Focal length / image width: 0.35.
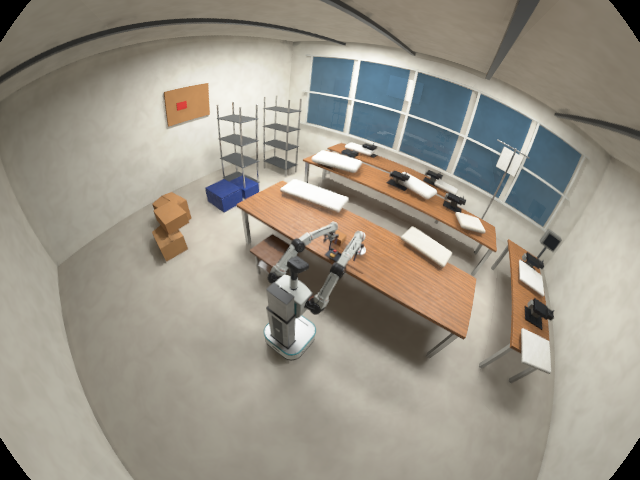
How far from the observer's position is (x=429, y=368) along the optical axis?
92.11 inches

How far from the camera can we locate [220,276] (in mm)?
3101

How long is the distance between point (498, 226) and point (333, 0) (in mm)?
5828

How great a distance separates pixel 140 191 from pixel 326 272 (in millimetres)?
4440

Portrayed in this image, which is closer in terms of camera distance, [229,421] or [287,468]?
[287,468]

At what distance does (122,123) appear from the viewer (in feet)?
9.180

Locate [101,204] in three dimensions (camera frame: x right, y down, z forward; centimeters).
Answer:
(-456.6, -74.2, 312.3)

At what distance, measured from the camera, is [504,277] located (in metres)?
3.648

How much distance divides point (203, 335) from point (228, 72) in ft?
18.380

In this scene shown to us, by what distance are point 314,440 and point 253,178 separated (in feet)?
17.557

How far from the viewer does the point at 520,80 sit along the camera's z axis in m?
2.068

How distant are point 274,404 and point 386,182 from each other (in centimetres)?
397.4

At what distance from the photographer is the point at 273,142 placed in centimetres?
535.1

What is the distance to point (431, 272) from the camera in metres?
2.530

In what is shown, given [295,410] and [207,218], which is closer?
[295,410]

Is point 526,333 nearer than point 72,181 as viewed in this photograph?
Yes

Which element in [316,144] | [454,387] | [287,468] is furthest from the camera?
[316,144]

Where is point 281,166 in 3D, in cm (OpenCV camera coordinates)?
(-96.4, -184.0, 541.6)

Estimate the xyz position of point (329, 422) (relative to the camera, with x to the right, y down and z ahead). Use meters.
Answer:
(0.100, 1.918, 1.841)

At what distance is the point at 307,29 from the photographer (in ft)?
10.536

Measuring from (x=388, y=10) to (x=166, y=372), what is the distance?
16.265ft

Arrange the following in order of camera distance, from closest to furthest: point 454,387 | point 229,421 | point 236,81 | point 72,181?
point 229,421 < point 454,387 < point 72,181 < point 236,81

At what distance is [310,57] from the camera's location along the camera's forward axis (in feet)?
16.492
